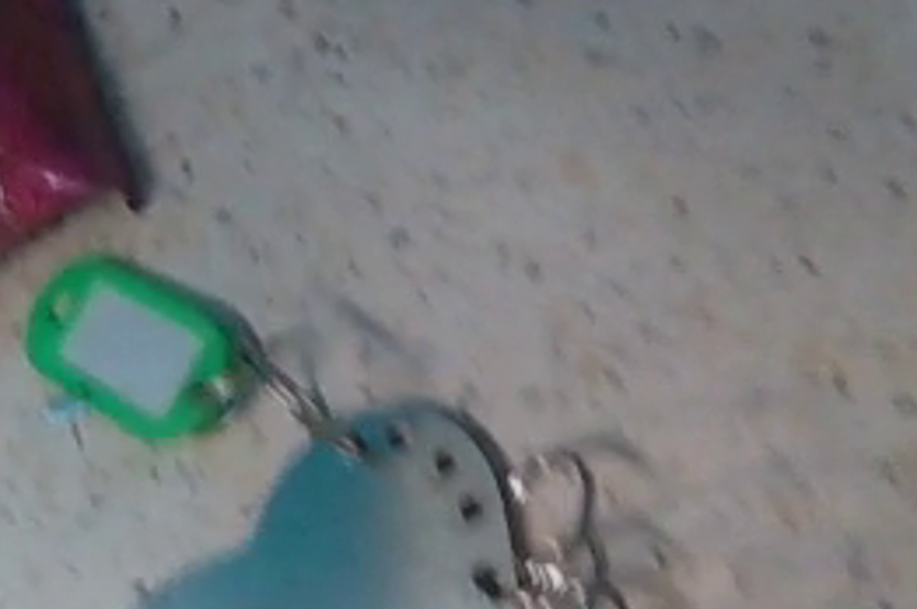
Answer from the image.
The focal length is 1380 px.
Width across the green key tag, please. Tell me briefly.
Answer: 0.024 m, roughly.
